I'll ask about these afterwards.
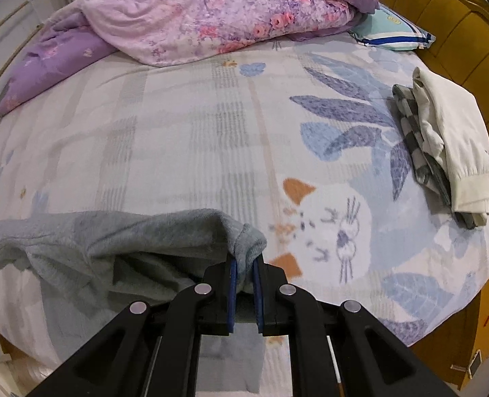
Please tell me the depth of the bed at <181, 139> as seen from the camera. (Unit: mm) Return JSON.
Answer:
{"result_mm": 345}
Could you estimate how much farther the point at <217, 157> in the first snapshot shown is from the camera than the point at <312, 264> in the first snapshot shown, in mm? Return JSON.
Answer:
{"result_mm": 44}
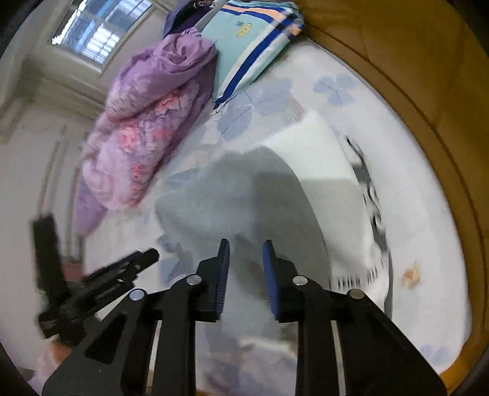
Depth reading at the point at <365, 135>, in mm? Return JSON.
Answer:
{"result_mm": 281}
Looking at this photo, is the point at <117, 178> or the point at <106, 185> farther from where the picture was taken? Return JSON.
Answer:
{"result": "point at <106, 185>"}
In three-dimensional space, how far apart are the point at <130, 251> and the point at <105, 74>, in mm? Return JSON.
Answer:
{"result_mm": 2928}
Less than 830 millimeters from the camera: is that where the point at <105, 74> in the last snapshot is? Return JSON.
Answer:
{"result": false}
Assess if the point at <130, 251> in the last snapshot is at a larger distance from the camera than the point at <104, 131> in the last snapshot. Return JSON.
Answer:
{"result": false}
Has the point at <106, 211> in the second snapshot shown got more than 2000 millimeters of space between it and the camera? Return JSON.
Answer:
{"result": false}
